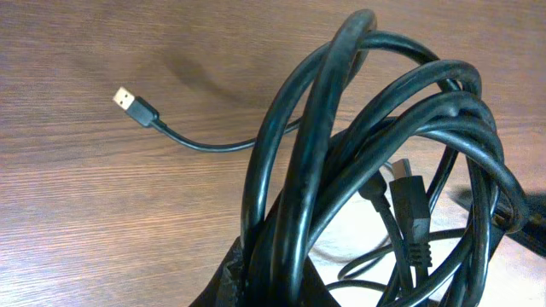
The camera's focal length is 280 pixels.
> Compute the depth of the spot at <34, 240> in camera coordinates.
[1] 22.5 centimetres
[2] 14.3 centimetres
1
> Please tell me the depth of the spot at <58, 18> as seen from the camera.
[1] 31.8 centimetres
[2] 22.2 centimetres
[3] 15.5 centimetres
2
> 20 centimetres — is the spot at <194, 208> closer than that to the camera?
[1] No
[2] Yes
1
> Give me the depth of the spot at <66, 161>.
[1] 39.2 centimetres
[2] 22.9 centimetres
2
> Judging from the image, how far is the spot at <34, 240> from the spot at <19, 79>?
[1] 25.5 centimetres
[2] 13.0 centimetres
2
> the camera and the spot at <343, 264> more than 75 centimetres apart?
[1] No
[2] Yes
1
